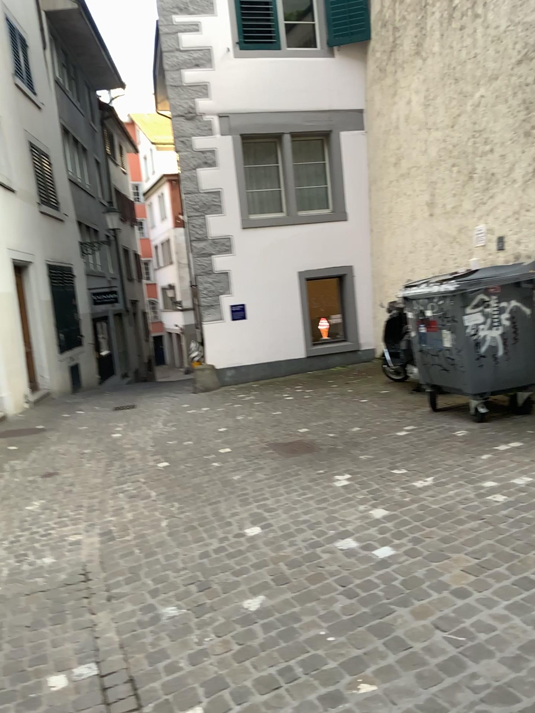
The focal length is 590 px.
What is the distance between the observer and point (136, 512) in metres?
4.25

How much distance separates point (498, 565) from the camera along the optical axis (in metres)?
2.67

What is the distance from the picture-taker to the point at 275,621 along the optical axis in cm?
256

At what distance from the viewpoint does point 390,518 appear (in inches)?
134

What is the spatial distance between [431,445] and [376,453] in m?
0.44

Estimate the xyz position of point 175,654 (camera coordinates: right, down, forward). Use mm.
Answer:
(-378, 1274, 2471)

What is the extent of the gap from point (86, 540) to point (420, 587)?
7.29 ft

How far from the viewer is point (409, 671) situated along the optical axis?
2100 millimetres

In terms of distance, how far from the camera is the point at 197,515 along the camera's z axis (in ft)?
13.2

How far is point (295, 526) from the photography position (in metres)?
3.55

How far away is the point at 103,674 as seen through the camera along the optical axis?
2445 millimetres

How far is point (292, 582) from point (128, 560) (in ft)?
3.68

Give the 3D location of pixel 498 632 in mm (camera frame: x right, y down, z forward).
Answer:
(865, 1056, 2209)

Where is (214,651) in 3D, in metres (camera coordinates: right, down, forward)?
(-0.21, 1.24, 2.43)

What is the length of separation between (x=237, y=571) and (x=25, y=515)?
203 centimetres

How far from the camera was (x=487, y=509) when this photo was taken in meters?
3.25
